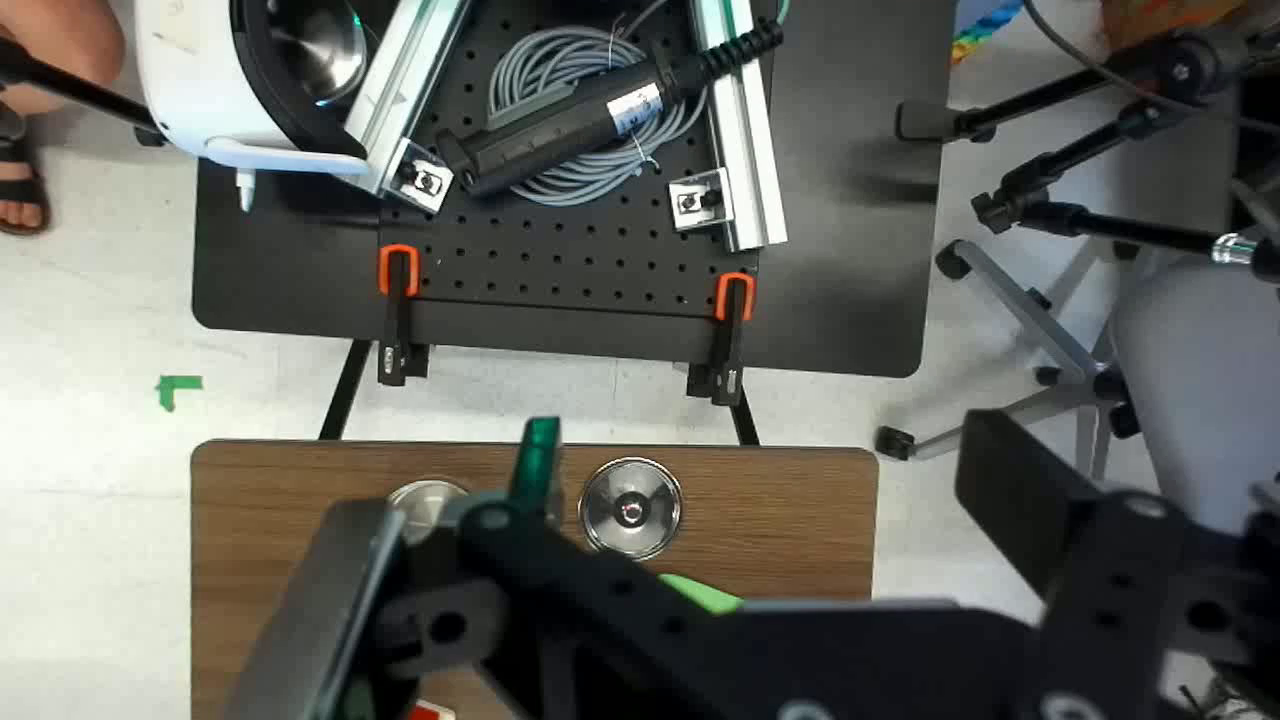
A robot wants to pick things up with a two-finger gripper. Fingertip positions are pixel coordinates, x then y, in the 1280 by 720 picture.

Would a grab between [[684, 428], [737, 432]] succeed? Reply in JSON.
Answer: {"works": false, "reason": "misses"}

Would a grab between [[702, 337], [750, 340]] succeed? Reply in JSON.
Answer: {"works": true}

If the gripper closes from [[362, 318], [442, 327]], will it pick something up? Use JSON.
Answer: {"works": true}

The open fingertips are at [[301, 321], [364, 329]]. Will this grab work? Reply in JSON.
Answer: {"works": false, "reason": "misses"}

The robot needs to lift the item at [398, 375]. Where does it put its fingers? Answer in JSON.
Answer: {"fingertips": [[377, 313], [425, 312]]}

